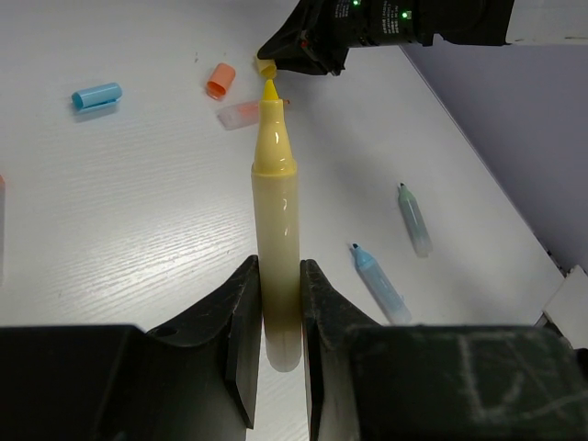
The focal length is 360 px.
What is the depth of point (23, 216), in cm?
26.9
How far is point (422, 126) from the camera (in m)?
0.607
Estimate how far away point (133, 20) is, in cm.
40.8
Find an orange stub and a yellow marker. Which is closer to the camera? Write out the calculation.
Orange stub: at (219, 83), depth ≈ 40.6 cm
Yellow marker: at (274, 174), depth ≈ 10.6 cm
Depths: 10.6 < 40.6
Answer: yellow marker
